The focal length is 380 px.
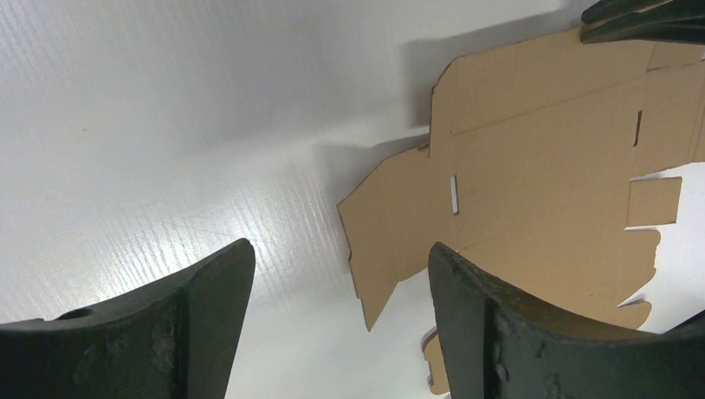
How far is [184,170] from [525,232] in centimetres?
24.6

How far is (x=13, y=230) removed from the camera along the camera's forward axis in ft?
0.576

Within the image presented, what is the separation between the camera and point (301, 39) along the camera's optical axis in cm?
19.0

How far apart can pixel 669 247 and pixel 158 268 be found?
457 millimetres

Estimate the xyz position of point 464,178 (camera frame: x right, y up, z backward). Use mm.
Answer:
(76, 14, -253)

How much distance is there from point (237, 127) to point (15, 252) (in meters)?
0.121

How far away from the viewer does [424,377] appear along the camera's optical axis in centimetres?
30.8

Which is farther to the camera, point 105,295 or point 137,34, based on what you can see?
point 105,295

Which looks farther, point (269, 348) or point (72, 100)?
point (269, 348)

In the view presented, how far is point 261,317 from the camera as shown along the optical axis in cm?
23.6

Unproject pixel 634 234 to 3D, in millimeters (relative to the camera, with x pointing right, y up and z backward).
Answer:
(262, -33, -341)

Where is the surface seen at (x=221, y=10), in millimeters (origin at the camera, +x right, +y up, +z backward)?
(-61, 88, -174)

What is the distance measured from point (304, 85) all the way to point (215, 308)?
13.0 cm

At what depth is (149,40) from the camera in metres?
0.169

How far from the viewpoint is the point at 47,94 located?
16.3 cm

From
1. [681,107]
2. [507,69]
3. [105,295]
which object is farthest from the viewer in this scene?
[681,107]

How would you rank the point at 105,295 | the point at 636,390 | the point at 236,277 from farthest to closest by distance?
the point at 105,295, the point at 236,277, the point at 636,390

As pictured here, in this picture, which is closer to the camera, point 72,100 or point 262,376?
point 72,100

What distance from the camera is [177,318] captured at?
0.084 metres

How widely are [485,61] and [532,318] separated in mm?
195

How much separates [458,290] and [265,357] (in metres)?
0.185

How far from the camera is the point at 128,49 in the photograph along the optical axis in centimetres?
16.7

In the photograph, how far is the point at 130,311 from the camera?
0.076 meters
